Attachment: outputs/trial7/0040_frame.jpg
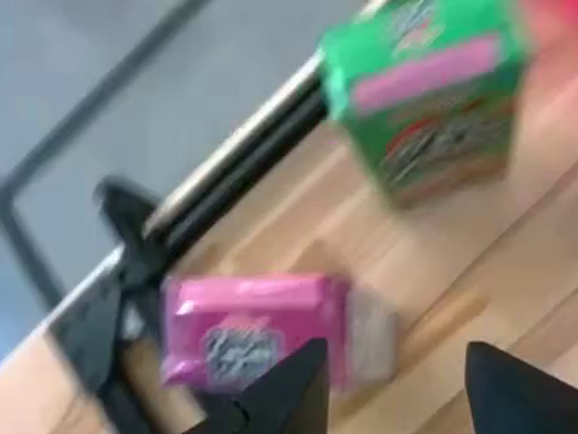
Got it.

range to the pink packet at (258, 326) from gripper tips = 75 millimetres
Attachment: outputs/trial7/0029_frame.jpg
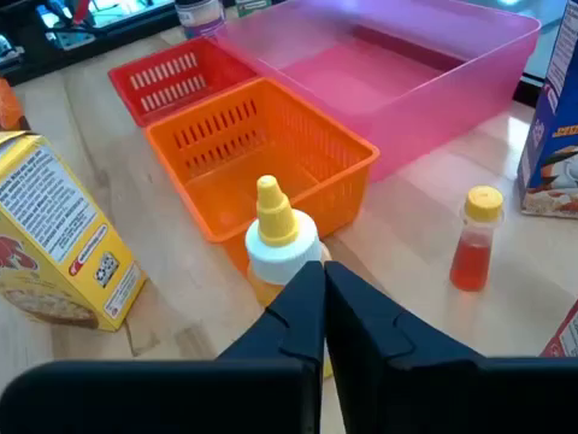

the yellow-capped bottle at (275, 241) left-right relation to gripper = left
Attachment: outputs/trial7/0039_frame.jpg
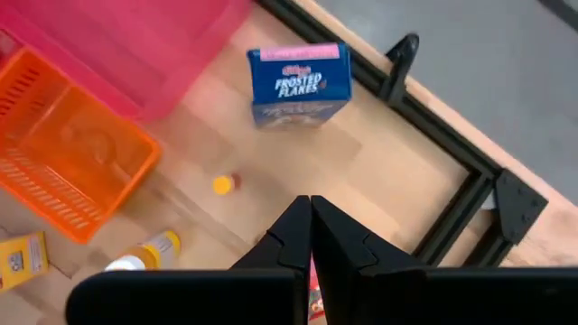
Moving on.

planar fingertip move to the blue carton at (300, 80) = 3 millimetres left, 37 millimetres up
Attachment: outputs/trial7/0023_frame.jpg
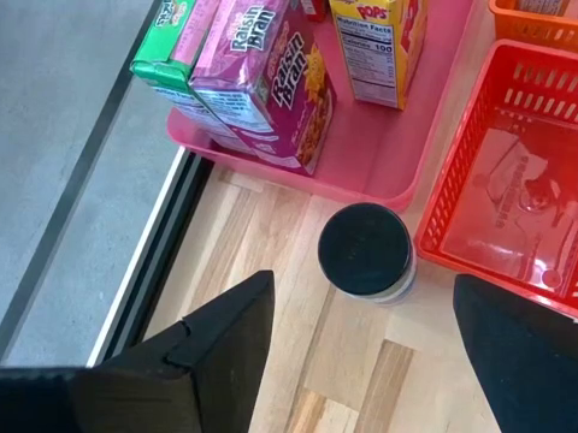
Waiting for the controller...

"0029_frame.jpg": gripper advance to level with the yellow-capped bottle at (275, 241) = 30 millimetres
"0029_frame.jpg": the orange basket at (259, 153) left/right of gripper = left
